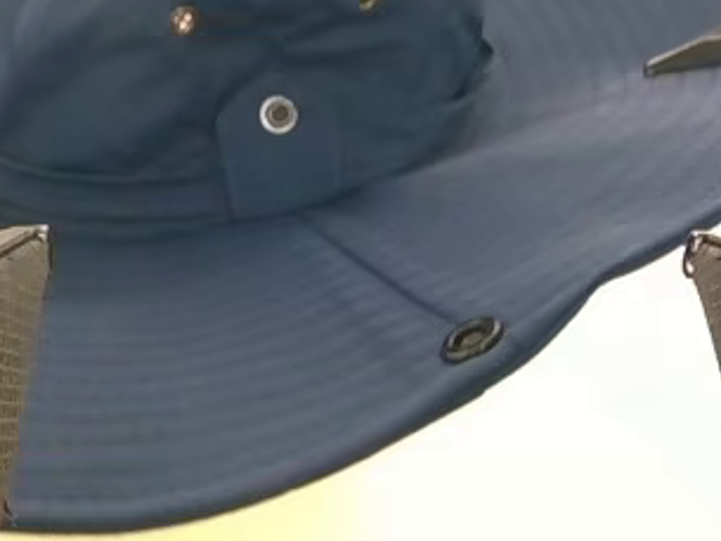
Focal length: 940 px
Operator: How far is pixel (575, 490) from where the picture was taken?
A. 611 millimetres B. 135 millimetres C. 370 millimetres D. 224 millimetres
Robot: C.
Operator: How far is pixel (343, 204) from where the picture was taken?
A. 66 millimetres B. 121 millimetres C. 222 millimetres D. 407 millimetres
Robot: C.
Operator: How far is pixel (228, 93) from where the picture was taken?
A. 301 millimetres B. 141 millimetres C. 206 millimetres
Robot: C.
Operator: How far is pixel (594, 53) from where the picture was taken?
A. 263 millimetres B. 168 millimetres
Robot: A.
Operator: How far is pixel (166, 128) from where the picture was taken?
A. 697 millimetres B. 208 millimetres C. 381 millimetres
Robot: B.
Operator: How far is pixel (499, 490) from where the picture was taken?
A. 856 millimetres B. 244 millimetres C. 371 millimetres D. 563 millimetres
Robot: C.
